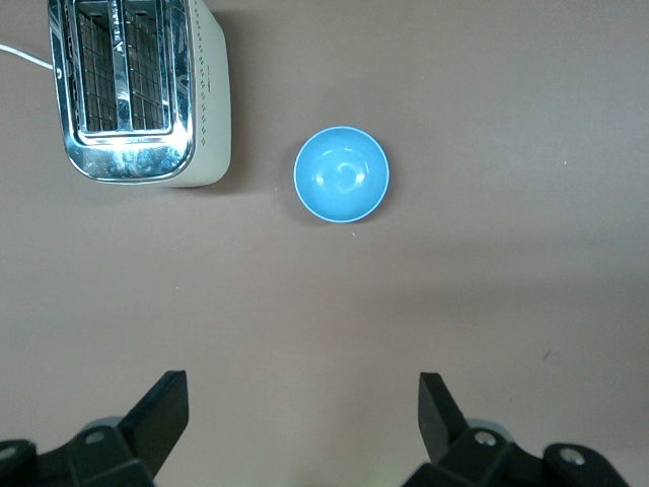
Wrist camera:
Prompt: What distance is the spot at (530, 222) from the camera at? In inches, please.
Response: It's roughly 24 in from the lens.

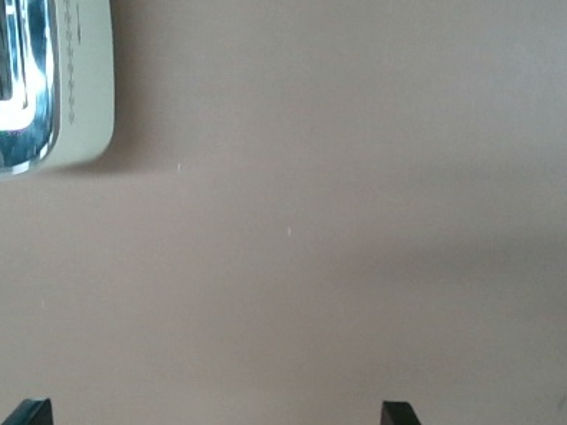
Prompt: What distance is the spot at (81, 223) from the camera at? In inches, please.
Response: It's roughly 24 in from the lens.

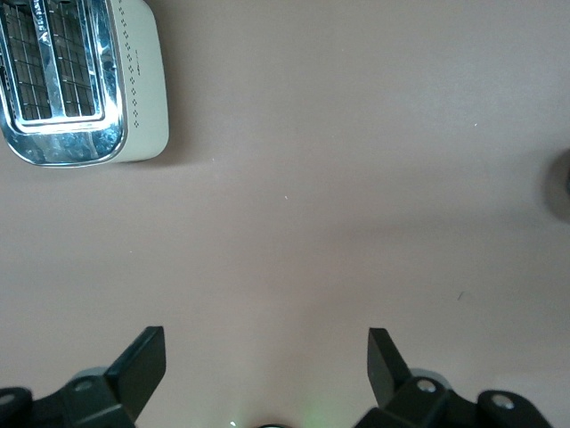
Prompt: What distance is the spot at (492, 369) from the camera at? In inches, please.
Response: It's roughly 26 in from the lens.

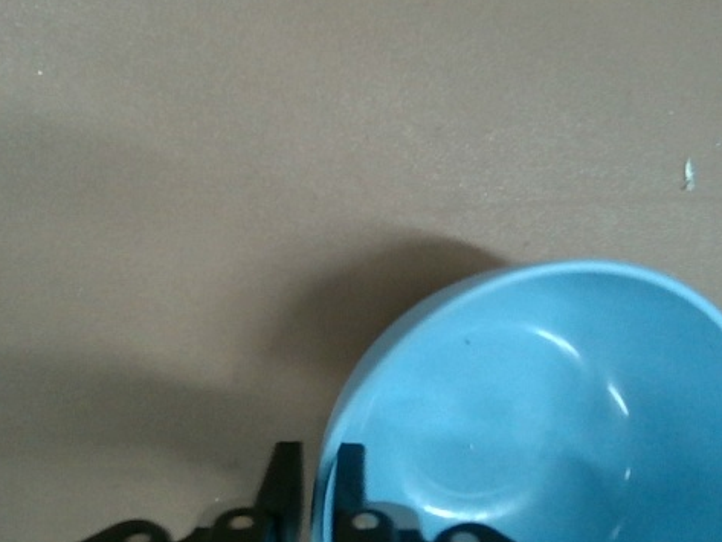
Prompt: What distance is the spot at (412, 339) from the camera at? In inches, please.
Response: It's roughly 6 in from the lens.

